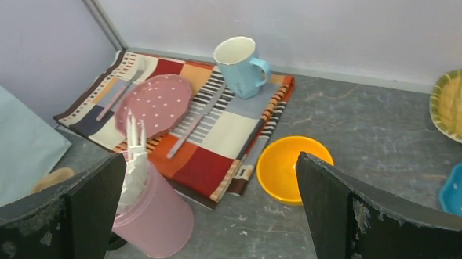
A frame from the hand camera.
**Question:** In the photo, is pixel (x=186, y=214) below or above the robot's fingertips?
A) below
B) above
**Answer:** A) below

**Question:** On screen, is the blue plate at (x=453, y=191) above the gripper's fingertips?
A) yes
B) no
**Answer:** B) no

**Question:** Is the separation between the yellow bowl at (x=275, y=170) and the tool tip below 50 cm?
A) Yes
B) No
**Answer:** A) Yes

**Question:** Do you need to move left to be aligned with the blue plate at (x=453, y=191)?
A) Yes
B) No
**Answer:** B) No

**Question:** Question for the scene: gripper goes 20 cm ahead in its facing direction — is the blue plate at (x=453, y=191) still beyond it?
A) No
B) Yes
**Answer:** A) No

